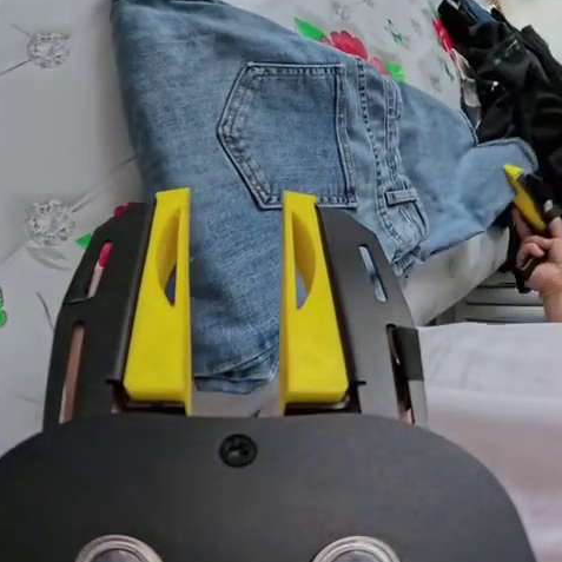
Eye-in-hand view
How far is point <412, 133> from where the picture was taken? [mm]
383
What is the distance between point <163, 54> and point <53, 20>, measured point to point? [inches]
3.7
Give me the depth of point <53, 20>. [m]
0.147
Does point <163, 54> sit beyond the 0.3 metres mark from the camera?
No.
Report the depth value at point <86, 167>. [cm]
18.2
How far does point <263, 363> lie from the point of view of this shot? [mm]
215
